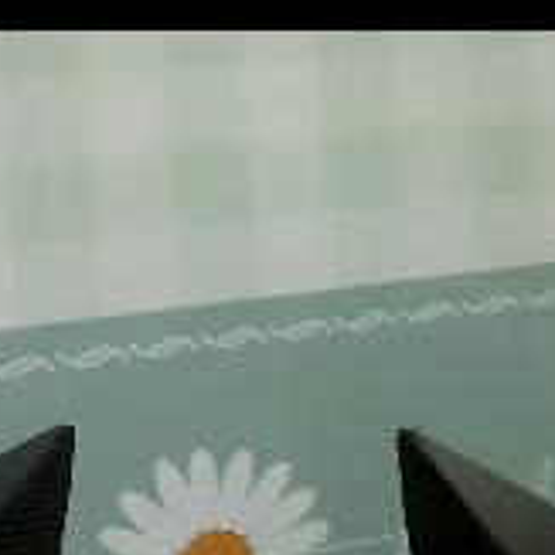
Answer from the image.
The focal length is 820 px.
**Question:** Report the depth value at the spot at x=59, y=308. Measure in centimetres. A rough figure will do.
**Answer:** 38 centimetres.

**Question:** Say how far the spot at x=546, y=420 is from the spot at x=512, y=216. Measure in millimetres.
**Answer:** 109 millimetres.

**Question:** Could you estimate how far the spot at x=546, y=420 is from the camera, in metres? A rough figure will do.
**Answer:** 0.43 metres.

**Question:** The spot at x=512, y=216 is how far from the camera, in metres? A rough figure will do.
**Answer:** 0.43 metres.

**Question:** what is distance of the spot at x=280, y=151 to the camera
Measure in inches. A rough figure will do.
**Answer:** 16 inches.

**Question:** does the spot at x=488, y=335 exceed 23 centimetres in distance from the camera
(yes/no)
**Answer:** Yes.

